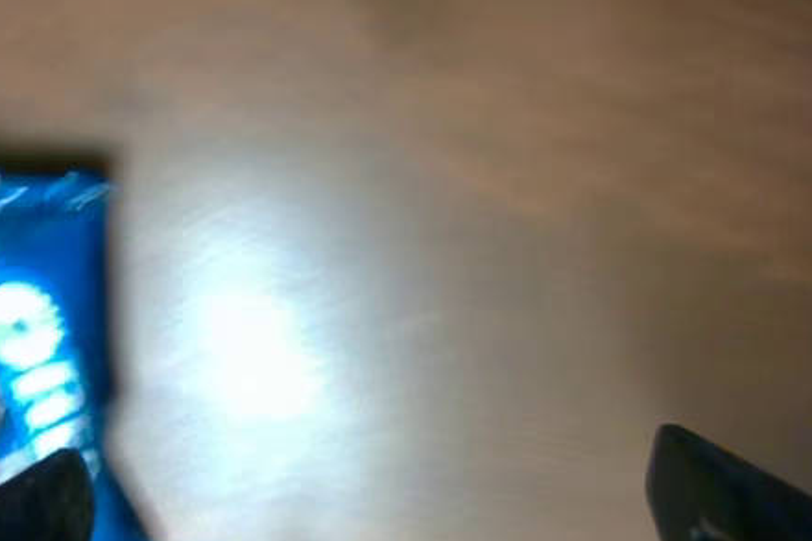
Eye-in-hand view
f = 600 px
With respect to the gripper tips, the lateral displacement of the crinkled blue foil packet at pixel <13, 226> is 0.12 meters to the left.
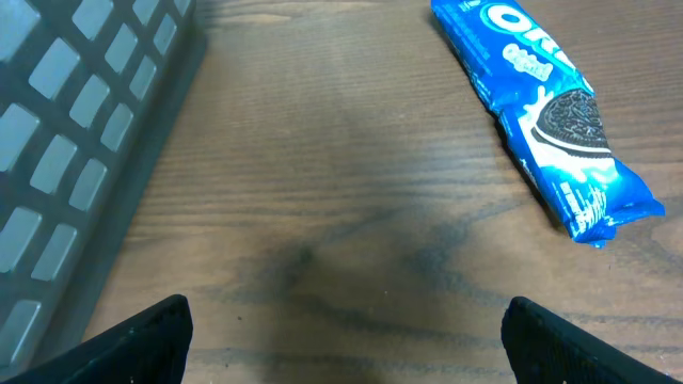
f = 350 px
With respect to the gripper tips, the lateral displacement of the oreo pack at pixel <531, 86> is 0.11 meters to the right.
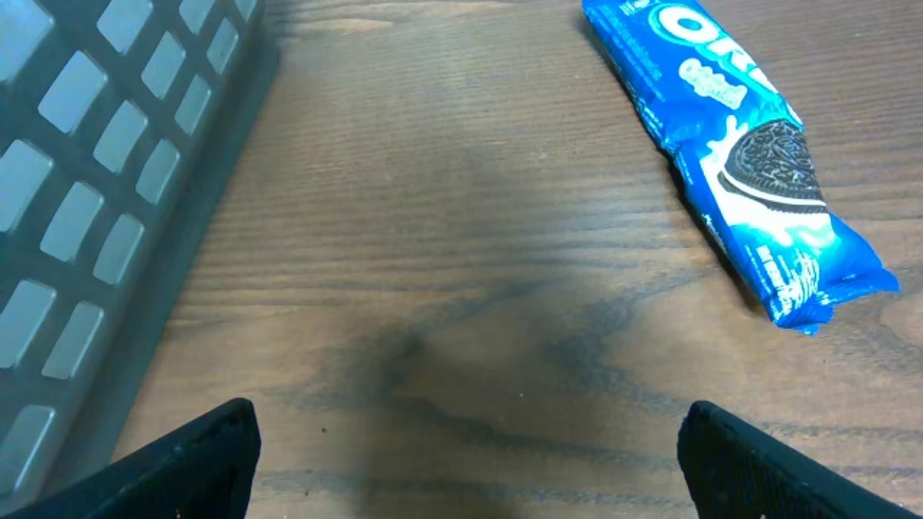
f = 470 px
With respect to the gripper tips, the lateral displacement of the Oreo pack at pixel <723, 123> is 0.11 meters to the right.
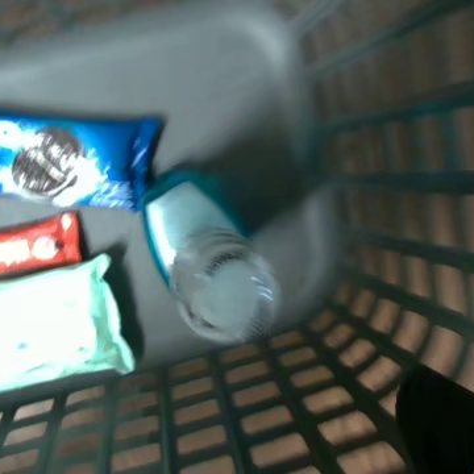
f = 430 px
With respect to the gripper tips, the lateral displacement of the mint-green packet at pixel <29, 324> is 0.11 meters to the left.
